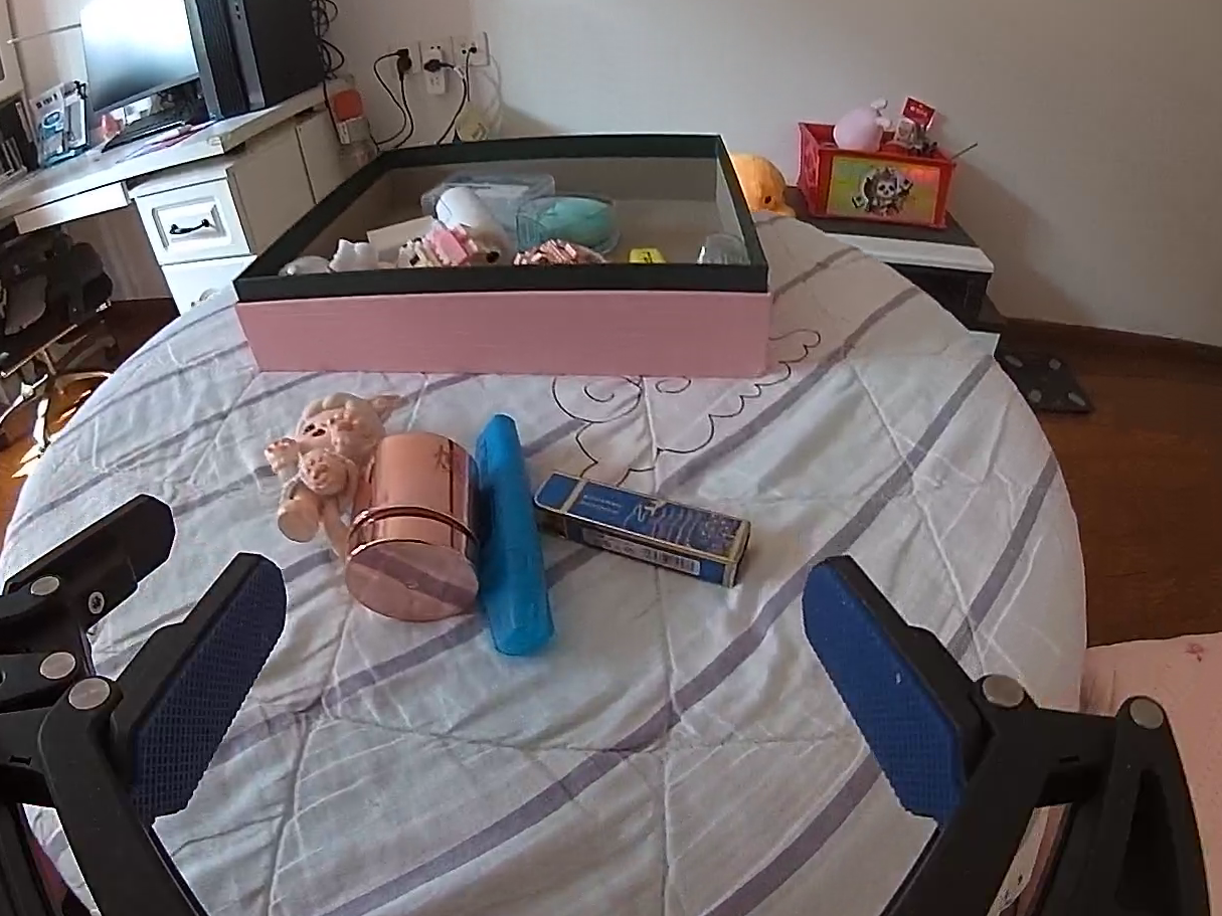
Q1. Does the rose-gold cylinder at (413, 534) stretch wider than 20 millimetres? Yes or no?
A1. yes

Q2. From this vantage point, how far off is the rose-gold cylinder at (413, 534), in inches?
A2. 7.2 inches

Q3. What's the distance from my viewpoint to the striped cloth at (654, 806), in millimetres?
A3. 138 millimetres

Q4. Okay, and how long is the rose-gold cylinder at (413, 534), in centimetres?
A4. 6.6 centimetres

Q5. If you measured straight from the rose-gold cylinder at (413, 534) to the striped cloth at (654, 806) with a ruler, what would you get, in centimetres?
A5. 10.8 centimetres

